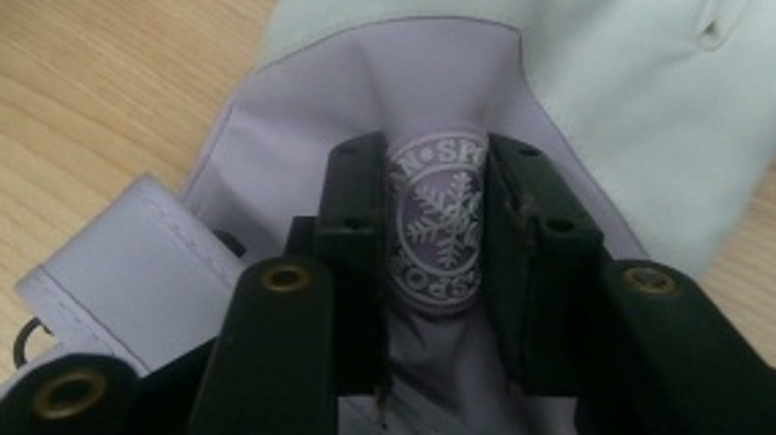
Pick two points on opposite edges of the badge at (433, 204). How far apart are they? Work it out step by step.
True size: about 3.0 cm
Edge pixels: (427, 313), (438, 135)
Size in pixels = sqrt((438 - 427)^2 + (313 - 135)^2) = 178 px
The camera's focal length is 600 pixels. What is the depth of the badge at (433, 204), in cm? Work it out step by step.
Depth = focal length * true size / size in pixels = 600 * 3.0 / 178 = 10.1 cm
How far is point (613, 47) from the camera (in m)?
0.138
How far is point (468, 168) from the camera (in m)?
0.101
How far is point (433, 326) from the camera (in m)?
0.104
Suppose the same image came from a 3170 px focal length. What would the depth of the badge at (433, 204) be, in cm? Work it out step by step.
Depth = focal length * true size / size in pixels = 3170 * 3.0 / 178 = 53.4 cm
